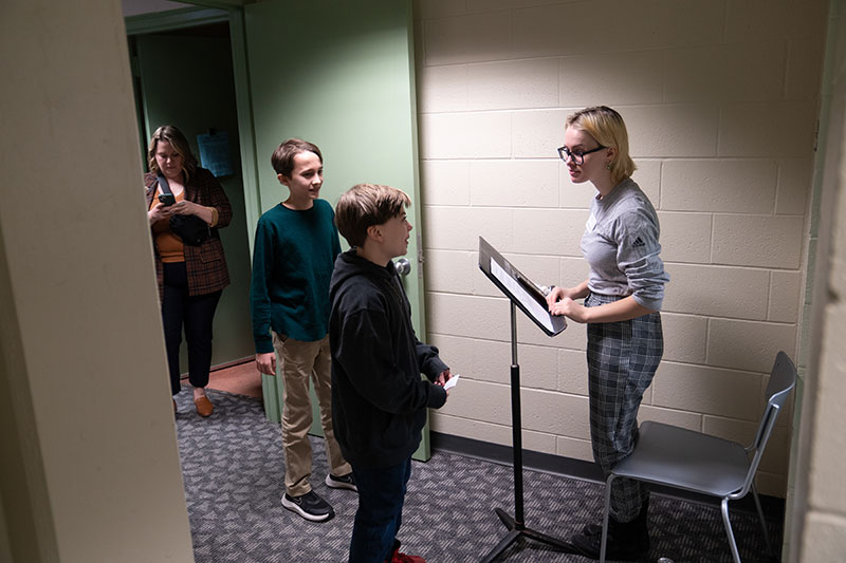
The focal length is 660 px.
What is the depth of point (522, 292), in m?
2.076
